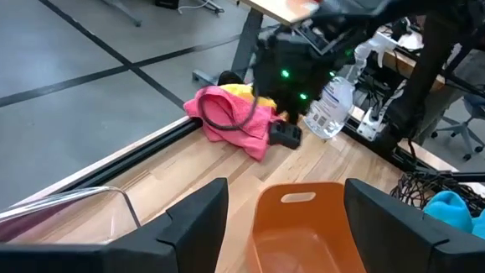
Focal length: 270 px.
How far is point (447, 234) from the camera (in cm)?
6.4
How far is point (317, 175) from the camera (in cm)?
61.5
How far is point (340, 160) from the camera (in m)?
0.68
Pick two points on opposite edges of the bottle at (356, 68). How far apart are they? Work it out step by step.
True span ~ 27.7 cm
Opposite edges: (315, 134), (380, 33)
Span in the image = sqrt((380 - 315)**2 + (134 - 33)**2) = 120 px
